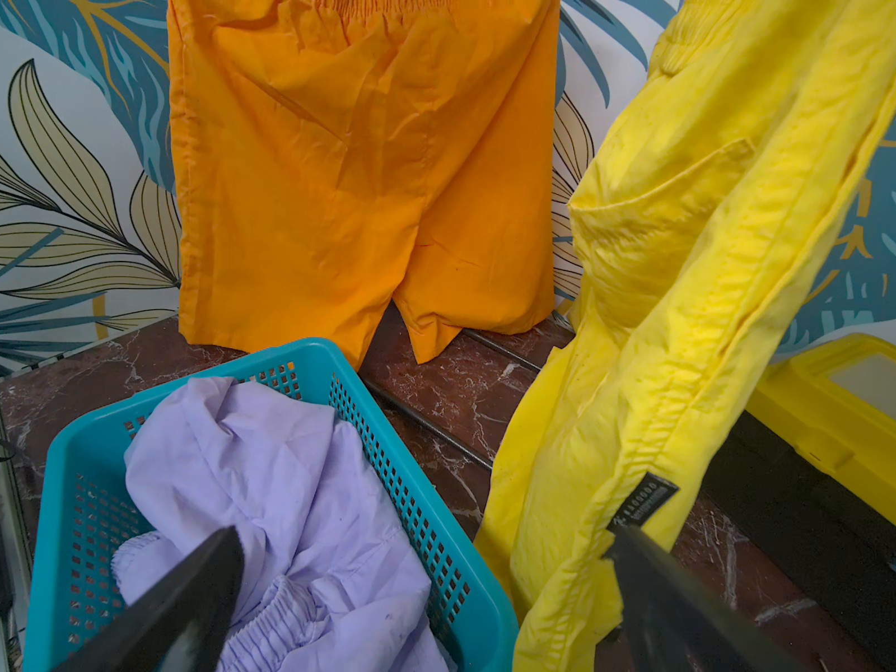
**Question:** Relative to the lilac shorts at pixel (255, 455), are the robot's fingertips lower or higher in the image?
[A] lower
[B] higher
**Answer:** A

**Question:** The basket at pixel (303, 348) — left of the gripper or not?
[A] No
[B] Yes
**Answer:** B

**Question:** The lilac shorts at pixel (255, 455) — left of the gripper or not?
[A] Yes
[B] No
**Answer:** A

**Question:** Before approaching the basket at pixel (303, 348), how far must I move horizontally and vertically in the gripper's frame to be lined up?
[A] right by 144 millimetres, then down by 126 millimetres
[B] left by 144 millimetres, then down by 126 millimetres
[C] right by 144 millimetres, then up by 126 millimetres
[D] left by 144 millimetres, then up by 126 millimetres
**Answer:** B

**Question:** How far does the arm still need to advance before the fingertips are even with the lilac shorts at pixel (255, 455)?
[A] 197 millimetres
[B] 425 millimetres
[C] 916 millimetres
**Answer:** A

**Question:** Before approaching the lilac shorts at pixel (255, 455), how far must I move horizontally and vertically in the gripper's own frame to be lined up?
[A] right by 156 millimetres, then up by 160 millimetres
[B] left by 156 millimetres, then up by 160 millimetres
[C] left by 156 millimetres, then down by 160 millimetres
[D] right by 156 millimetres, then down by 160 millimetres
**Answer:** C

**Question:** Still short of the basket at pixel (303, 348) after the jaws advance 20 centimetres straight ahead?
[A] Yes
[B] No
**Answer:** A

